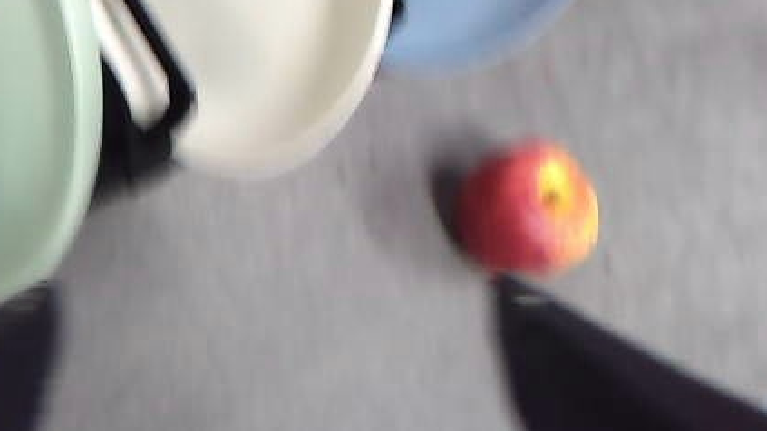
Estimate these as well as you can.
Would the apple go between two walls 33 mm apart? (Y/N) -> N
